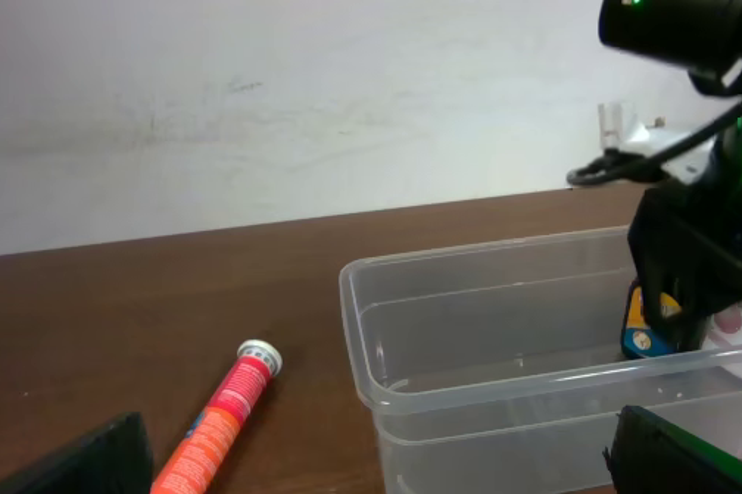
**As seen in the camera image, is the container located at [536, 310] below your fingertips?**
no

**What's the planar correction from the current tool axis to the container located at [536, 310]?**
11.1cm to the right and 11.2cm down

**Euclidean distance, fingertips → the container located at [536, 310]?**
28.0cm

